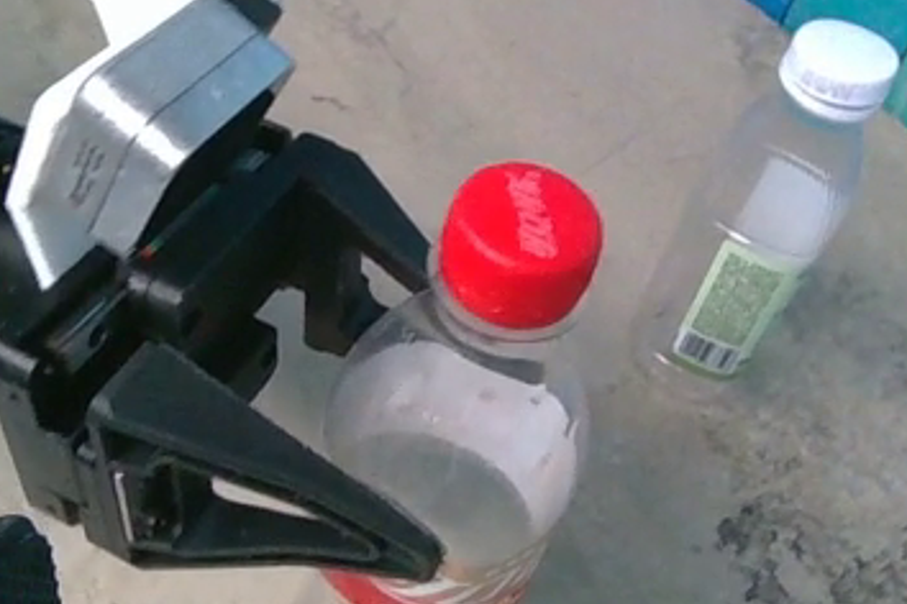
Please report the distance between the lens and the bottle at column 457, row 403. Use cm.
~21.0 centimeters.

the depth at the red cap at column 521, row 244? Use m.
~0.179 meters.

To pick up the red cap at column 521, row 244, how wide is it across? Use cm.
~2.8 centimeters.

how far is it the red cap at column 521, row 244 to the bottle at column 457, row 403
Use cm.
~4.8 centimeters.

